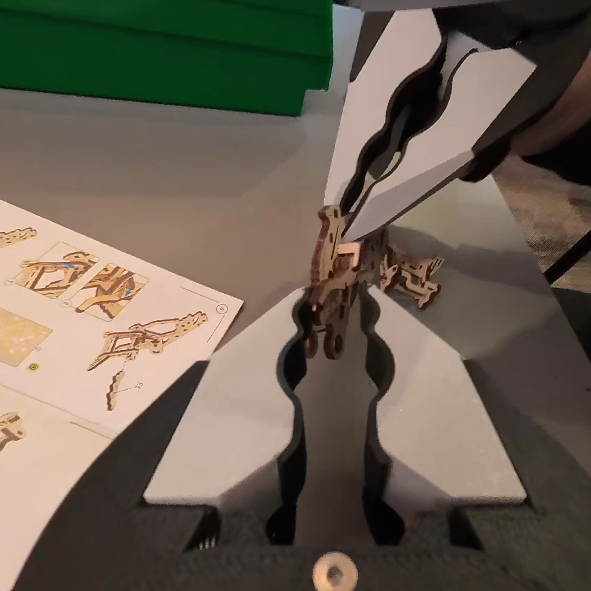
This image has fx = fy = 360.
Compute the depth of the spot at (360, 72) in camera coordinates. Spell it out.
one hundred fifty-nine millimetres

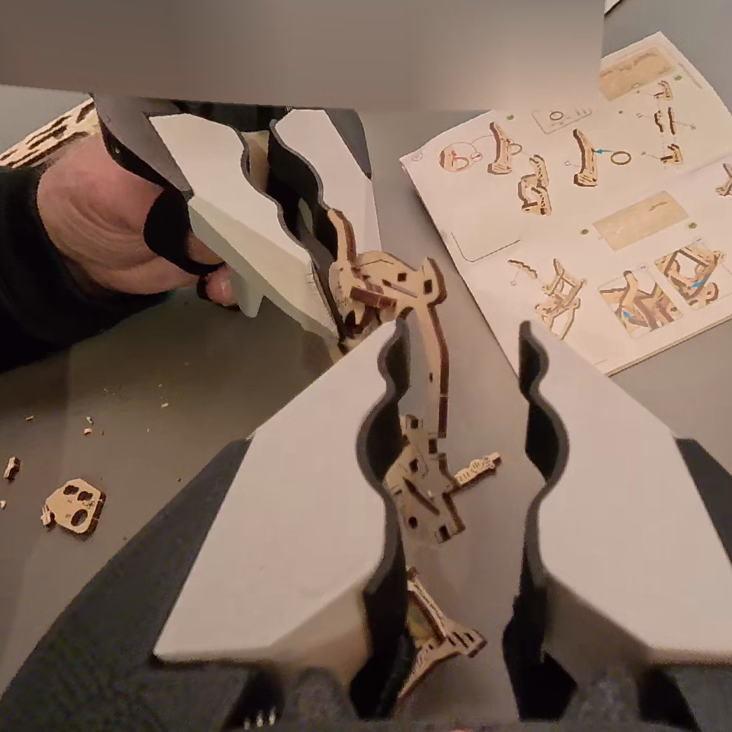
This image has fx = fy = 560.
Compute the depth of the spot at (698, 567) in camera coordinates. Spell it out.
sixty-five millimetres

